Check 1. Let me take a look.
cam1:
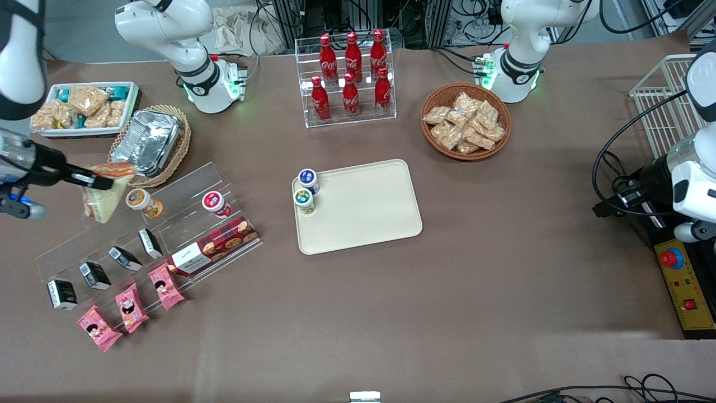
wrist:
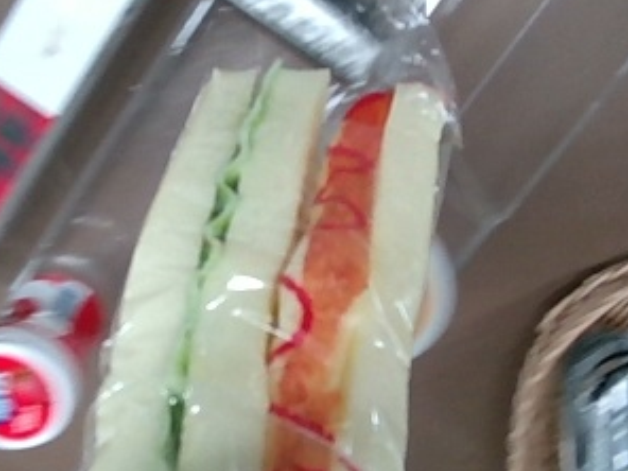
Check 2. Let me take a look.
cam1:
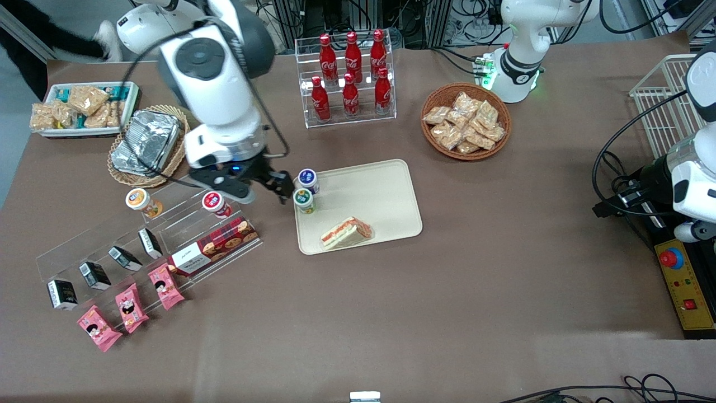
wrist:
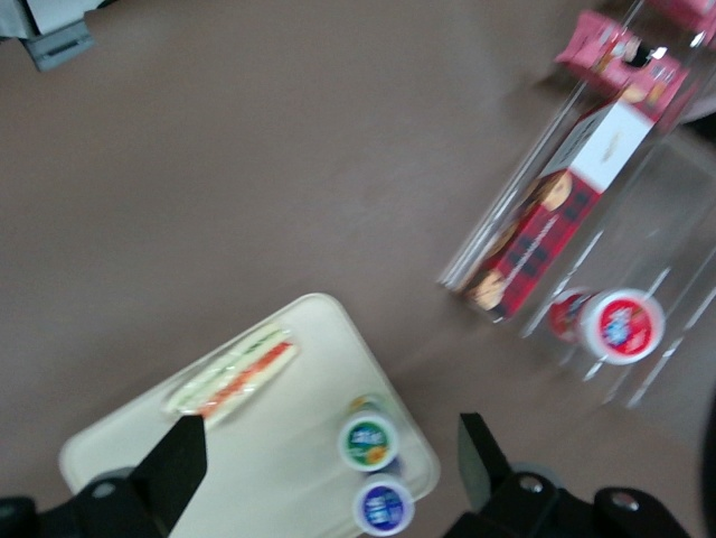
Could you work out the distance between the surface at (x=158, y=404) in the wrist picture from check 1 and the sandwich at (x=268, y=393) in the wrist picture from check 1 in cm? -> 1.6 centimetres
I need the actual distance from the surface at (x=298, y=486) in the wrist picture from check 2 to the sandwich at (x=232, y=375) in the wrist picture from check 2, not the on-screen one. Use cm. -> 15.0 centimetres
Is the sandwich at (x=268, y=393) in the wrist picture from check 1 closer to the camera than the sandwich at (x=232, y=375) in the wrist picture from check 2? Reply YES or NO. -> YES
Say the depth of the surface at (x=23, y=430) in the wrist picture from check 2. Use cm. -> 50.7 centimetres
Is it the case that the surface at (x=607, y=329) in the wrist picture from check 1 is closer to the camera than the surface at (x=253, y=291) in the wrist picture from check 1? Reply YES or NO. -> NO
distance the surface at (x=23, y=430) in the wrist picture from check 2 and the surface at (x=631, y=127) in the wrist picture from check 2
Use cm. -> 72.8 centimetres
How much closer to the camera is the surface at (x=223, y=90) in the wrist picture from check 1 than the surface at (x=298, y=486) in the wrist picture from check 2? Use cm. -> 33.2 centimetres
